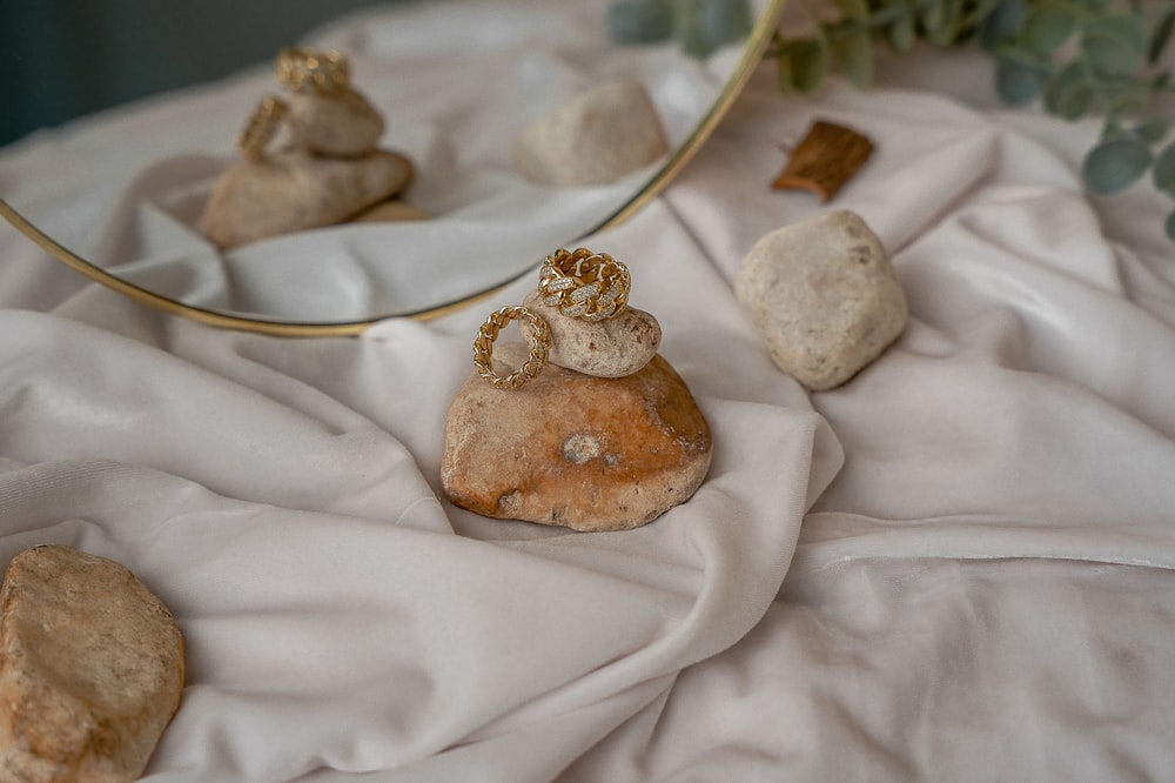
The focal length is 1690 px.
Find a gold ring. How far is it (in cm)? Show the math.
Position in the image: (584, 283)
Endpoints: (538, 275), (628, 292)
Apparent span = √((628 - 538)² + (292 - 275)²) = 92 px
Real span ≈ 2.1 cm
Distance from the camera = focal length · real span / apparent span = 1690 · 2.1 / 92 = 38.6 cm
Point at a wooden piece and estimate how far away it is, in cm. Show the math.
Position in the image: (825, 160)
Endpoints: (777, 189), (864, 136)
Apparent span = √((864 - 777)² + (189 - 136)²) = 102 px
Real span ≈ 3.1 cm
Distance from the camera = focal length · real span / apparent span = 1690 · 3.1 / 102 = 51.4 cm
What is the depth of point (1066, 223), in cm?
48.7
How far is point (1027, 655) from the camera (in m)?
0.38
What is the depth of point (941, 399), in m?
0.43
